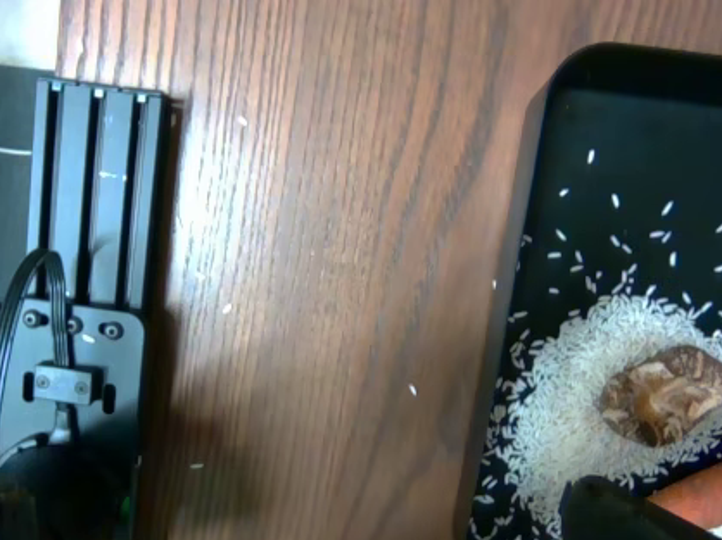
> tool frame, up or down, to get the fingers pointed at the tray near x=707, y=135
up
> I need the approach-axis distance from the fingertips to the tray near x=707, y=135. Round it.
0.21 meters
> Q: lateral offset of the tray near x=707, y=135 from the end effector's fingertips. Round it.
right 0.20 meters
